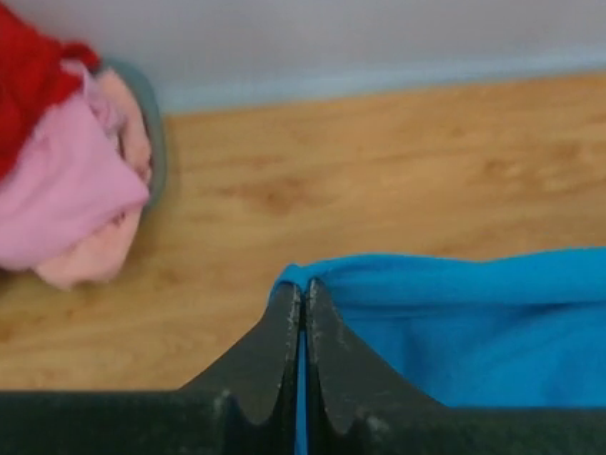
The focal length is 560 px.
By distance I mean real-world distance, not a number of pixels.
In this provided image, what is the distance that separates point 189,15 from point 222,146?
16.6cm

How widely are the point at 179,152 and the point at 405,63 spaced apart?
13.80 inches

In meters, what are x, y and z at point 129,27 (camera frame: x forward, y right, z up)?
(0.658, -0.207, 0.238)

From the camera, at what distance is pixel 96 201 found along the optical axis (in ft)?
1.80

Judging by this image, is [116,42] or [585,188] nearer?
[116,42]

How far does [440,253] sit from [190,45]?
0.41 m

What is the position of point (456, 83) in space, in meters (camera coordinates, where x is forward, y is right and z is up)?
(0.822, 0.228, 0.214)

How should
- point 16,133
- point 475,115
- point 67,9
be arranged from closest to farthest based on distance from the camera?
point 16,133 → point 67,9 → point 475,115

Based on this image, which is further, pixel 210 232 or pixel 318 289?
pixel 210 232

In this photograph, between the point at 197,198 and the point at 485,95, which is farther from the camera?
the point at 485,95

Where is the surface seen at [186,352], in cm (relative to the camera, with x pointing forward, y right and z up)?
(59.8, -12.4, -13.3)

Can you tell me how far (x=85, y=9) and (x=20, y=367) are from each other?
0.40 meters

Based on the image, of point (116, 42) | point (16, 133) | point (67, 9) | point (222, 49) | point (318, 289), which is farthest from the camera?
point (222, 49)

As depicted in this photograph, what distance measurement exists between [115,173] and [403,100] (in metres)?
0.43

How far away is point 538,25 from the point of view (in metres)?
0.79

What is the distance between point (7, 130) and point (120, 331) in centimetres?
23.3

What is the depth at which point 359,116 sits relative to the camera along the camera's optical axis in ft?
2.54

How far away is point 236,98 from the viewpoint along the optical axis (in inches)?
30.21

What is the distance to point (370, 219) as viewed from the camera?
69.8cm

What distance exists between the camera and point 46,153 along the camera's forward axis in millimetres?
542

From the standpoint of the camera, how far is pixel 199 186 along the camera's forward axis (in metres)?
0.70

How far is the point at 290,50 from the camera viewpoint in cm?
74.2

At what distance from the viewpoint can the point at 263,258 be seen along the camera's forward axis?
658 millimetres
